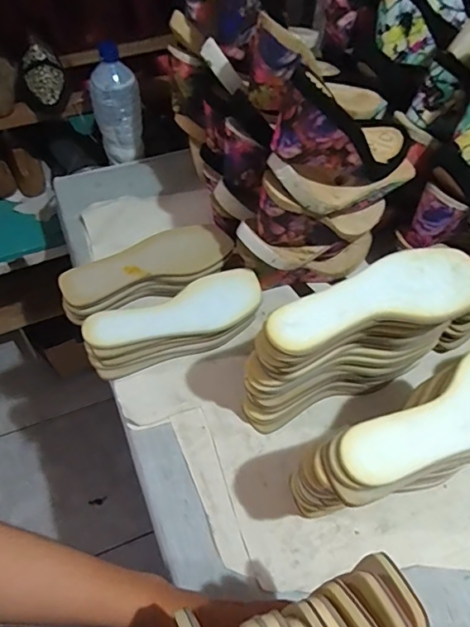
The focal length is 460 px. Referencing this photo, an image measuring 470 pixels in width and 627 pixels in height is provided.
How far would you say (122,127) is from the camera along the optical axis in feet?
2.794

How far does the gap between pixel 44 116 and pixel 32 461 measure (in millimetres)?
894

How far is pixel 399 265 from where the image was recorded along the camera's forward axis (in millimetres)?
481

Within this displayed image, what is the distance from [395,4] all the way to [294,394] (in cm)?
52.2

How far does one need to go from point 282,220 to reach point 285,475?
1.023ft

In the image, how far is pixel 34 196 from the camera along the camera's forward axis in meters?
0.987

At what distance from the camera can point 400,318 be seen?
463 mm

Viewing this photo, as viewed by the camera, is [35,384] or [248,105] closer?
[248,105]

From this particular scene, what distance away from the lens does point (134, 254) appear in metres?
0.653

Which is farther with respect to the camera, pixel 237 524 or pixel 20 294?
pixel 20 294

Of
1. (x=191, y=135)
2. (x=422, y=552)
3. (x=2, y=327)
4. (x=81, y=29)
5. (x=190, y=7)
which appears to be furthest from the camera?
(x=2, y=327)

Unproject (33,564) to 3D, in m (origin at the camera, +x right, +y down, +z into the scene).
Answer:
(-0.158, 0.197, 0.365)

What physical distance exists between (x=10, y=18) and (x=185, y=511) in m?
0.854

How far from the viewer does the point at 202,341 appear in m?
0.632

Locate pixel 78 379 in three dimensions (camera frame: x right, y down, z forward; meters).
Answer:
(-0.467, 0.196, 1.381)

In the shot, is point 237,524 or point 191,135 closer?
point 237,524

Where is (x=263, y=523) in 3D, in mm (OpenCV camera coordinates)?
(33, 243, 536)

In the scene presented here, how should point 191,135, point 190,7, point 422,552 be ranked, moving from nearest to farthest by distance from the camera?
point 422,552 → point 190,7 → point 191,135

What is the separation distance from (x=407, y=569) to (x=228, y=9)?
674 mm

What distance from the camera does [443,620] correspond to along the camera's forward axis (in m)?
0.498

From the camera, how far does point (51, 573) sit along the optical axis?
369 millimetres

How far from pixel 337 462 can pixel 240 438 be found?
0.713 ft

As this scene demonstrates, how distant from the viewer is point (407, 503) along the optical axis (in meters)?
0.560
